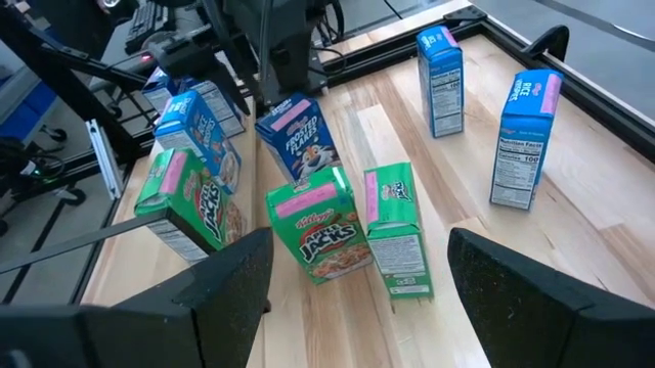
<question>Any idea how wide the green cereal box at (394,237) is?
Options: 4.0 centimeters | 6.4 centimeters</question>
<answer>4.0 centimeters</answer>
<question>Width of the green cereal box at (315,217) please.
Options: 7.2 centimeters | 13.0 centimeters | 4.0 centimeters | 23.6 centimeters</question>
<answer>7.2 centimeters</answer>
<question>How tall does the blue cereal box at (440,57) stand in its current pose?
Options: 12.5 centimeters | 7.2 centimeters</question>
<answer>12.5 centimeters</answer>
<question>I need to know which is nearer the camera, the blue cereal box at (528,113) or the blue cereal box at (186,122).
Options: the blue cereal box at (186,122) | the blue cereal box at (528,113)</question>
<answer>the blue cereal box at (528,113)</answer>
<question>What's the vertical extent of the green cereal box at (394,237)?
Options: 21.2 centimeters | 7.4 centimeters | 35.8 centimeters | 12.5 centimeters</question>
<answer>12.5 centimeters</answer>
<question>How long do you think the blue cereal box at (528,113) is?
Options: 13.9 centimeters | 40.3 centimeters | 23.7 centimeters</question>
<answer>13.9 centimeters</answer>
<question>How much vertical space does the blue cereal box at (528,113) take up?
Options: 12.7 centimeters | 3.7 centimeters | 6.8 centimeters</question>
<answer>12.7 centimeters</answer>
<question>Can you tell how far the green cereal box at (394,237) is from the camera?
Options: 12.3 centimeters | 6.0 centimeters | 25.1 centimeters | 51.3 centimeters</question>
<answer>25.1 centimeters</answer>
